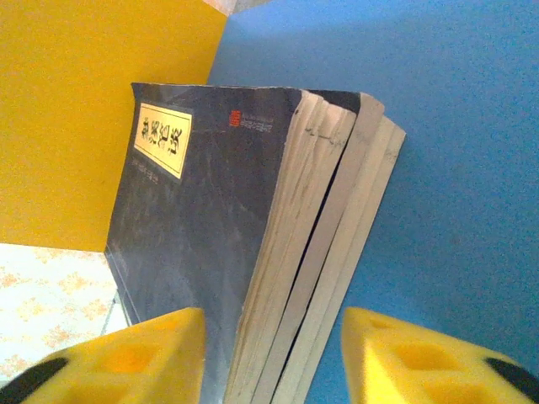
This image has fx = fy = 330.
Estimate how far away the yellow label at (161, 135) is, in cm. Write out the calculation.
True size ≈ 3.0 cm
Endpoints: (155, 164), (167, 108)
Size in the image = sqrt((167 - 155)^2 + (164 - 108)^2) = 57 px
Distance = focal length * true size / size in the image = 330 * 3.0 / 57 = 17.4 cm
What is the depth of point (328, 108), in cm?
8.9
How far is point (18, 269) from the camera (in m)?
0.629
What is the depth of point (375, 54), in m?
0.134
